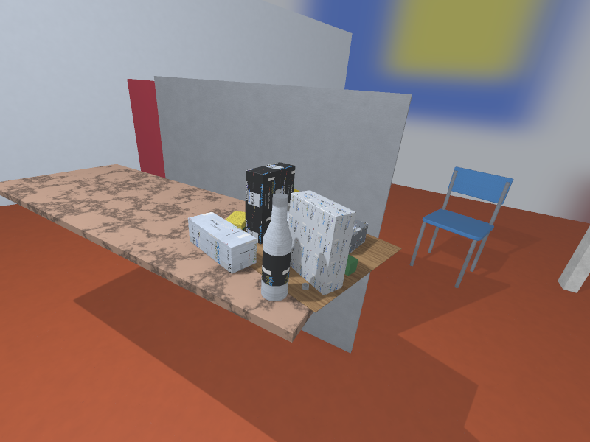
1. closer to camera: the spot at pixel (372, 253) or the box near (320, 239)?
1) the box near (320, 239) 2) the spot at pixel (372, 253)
1
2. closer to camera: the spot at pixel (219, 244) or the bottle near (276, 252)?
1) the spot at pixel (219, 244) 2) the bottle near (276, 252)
2
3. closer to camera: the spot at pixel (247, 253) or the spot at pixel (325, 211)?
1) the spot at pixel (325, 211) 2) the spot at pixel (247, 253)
1
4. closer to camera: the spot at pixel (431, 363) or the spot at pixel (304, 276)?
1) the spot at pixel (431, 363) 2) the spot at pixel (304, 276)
2
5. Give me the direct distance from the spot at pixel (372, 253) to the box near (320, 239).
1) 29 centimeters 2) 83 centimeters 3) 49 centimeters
1
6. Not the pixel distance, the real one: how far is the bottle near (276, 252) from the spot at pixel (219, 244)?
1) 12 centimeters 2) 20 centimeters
2
